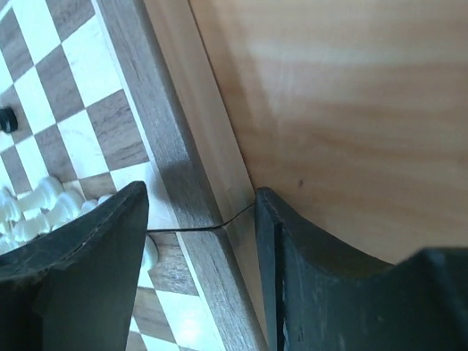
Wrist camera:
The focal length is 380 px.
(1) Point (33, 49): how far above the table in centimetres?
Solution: 2.3
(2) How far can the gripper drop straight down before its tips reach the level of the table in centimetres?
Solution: 1.8
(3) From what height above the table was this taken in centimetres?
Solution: 11.6
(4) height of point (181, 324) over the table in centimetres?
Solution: 2.5
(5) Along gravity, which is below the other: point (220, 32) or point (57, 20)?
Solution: point (220, 32)
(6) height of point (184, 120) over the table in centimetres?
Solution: 2.0
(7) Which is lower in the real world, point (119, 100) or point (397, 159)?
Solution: point (397, 159)
